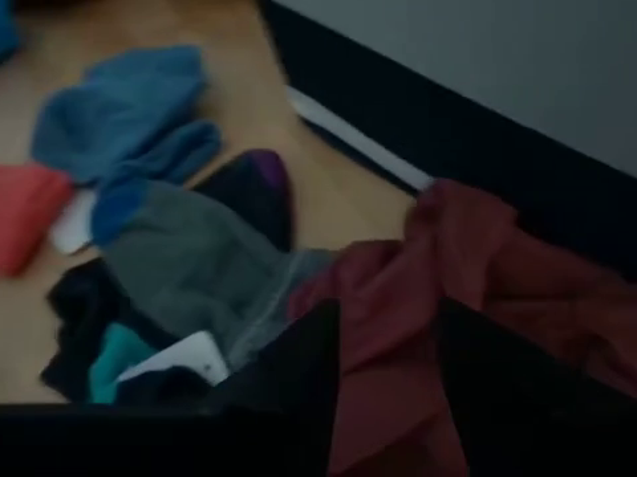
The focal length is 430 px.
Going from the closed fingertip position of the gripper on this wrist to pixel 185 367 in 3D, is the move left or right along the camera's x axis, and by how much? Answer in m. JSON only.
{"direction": "left", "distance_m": 0.078}

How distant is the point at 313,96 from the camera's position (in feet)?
0.873

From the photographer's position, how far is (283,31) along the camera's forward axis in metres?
0.237

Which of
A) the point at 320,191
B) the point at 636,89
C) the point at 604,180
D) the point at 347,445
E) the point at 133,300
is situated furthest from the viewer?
the point at 320,191

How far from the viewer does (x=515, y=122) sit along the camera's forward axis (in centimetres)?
16.7

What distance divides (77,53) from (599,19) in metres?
0.370

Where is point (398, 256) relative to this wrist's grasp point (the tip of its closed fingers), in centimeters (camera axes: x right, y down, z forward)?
(2.0, -1.0, 9.3)

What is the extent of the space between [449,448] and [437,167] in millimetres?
136

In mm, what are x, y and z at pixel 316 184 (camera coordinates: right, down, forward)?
(-1, -34, 277)

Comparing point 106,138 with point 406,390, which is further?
point 106,138

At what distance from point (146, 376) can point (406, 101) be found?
0.174 meters

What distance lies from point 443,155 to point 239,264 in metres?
0.119

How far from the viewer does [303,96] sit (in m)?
0.277

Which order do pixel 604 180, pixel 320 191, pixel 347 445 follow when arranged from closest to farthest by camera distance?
1. pixel 604 180
2. pixel 347 445
3. pixel 320 191

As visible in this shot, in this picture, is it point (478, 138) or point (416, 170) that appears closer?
point (478, 138)

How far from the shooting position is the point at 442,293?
19.5 centimetres

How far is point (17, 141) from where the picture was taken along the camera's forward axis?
0.311 metres

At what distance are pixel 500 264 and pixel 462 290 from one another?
20 mm

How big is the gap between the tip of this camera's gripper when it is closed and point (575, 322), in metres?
0.099

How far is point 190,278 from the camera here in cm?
22.8

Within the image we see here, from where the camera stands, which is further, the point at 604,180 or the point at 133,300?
the point at 133,300

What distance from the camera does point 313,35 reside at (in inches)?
8.60

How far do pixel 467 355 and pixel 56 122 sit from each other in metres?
0.300

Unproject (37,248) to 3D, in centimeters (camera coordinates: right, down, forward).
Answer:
(-16.5, 0.6, 26.6)

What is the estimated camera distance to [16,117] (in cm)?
32.3

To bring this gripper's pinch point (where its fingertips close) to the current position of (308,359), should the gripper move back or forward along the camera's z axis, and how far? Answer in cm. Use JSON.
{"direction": "back", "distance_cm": 3.7}

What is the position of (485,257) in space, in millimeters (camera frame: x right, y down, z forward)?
(71, 8, 179)
